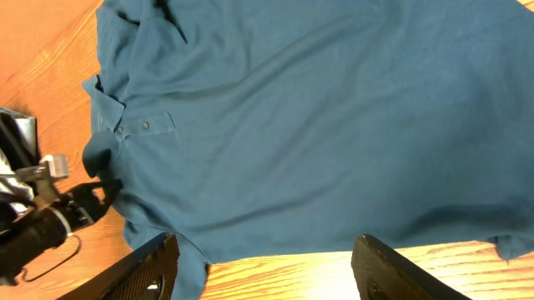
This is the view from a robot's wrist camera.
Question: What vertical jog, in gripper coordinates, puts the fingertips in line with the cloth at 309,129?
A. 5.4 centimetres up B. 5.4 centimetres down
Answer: B.

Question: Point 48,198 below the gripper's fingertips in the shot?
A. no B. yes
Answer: A.

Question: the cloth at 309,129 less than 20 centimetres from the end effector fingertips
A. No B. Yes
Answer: A.

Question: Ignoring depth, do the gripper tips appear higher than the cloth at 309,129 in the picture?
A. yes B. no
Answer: B.

